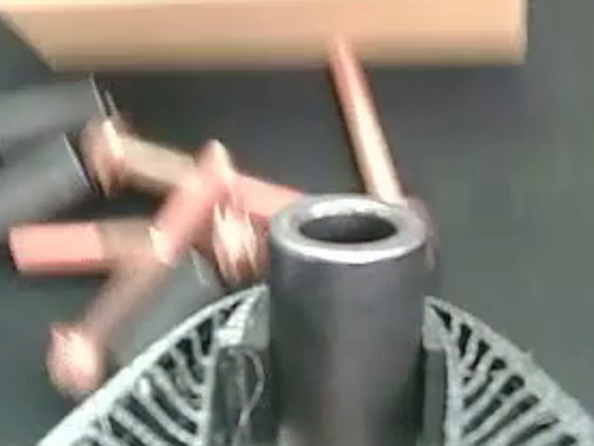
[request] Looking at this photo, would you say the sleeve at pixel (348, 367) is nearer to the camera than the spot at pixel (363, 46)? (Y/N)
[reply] Y
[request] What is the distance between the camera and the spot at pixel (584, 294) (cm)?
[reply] 26.7 centimeters
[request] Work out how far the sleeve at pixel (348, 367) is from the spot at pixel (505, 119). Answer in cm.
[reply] 19.5 centimeters
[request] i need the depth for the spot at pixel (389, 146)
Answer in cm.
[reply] 30.1 centimeters
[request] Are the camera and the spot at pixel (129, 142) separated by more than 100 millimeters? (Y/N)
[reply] Y
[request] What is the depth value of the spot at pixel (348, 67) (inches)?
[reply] 12.1 inches
